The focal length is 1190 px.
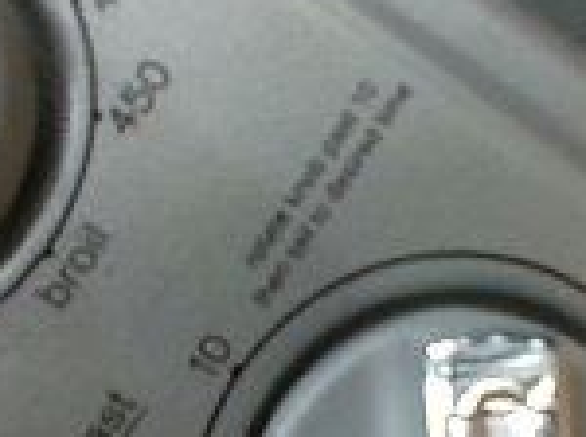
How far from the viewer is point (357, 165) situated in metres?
0.098

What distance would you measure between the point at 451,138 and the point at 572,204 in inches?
0.46

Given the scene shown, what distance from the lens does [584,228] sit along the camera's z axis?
9.9 centimetres

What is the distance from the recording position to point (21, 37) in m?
0.095

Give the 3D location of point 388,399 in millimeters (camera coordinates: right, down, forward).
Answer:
(8, 14, 95)

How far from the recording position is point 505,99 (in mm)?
98

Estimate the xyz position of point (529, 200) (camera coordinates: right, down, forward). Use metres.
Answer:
(0.020, -0.001, 0.098)

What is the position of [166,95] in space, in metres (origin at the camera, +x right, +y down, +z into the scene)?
(-0.010, -0.010, 0.097)

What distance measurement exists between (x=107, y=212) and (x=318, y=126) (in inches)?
0.71

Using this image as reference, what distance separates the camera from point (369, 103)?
3.84 inches

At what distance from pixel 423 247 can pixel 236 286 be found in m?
0.016

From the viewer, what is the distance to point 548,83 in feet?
0.323

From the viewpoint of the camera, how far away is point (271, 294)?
98 mm

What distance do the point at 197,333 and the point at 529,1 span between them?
0.930 feet

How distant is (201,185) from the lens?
3.83 inches

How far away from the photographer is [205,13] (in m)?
0.097

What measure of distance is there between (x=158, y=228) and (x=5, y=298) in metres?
0.013
